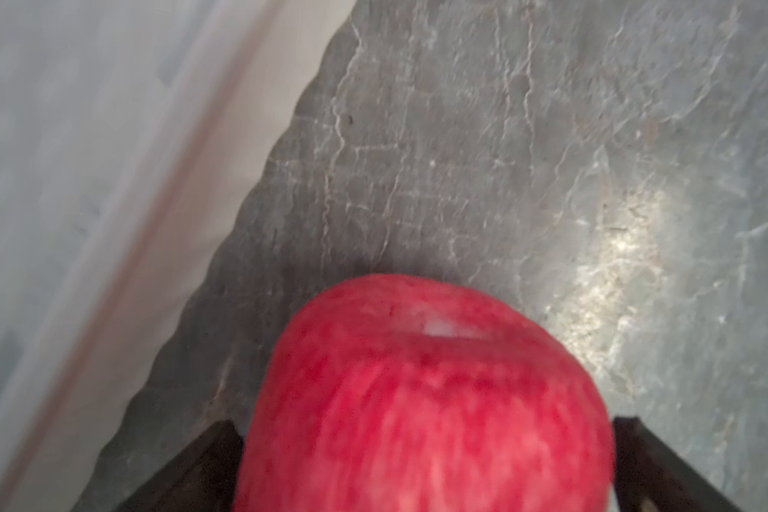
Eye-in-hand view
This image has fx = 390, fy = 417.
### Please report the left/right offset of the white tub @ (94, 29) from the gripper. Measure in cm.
Just about 9 cm to the left.

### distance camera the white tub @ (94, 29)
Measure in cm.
Estimated at 11 cm.

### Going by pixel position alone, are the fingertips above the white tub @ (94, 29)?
No.

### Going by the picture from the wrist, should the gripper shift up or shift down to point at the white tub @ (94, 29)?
Up.

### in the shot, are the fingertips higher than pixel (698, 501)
Yes.

